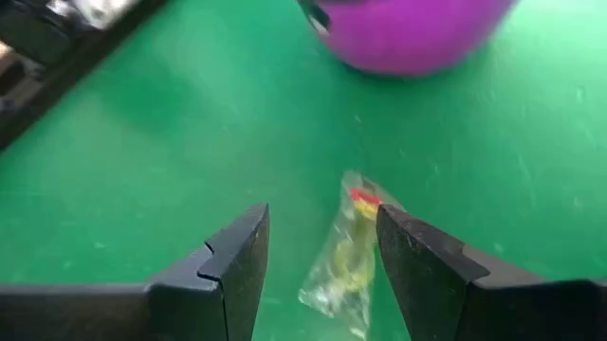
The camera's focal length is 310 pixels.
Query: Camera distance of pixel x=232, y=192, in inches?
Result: 7.9 inches
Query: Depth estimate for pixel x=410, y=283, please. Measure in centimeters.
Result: 8.3 centimeters
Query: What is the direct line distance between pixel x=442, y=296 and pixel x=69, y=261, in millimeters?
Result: 249 millimeters
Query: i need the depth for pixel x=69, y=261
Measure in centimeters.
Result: 21.7 centimeters
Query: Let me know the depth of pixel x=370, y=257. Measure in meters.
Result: 0.167 meters
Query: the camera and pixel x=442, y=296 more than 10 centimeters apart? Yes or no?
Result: no
